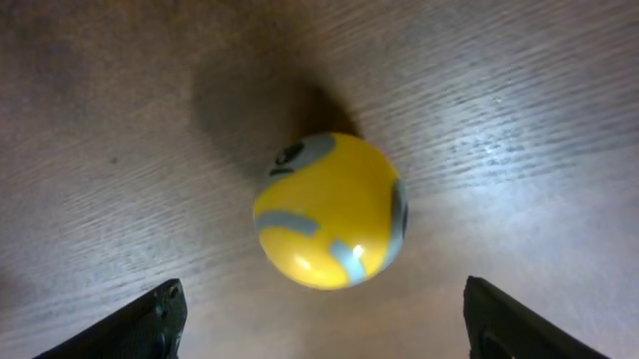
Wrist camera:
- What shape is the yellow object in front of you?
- Round, like a ball
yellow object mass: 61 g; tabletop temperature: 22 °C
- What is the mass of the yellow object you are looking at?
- The yellow object has a mass of 61 g.
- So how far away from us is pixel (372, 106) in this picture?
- 13.3 centimeters
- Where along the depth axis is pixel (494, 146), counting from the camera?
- 14.6 centimeters
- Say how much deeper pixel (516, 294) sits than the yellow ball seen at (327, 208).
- 11.3 centimeters
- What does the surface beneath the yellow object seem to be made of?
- Wood
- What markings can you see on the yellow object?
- It has curved grey bands and a small patch of black marks.
